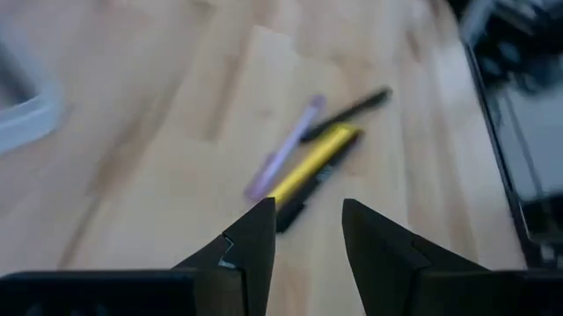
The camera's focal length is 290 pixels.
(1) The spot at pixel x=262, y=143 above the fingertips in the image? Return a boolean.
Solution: true
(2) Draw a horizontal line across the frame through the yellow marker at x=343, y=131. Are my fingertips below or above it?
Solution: below
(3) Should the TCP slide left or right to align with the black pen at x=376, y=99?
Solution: right
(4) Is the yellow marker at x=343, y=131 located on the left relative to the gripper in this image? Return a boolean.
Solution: false
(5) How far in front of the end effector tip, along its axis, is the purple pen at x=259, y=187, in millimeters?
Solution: 98 millimeters
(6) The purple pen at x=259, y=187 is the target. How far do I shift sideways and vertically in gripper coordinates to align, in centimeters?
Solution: 2.9 centimeters left and 3.6 centimeters down
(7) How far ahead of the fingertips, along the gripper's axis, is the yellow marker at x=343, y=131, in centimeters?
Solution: 15.5 centimeters
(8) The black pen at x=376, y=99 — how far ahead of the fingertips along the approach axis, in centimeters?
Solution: 21.7 centimeters
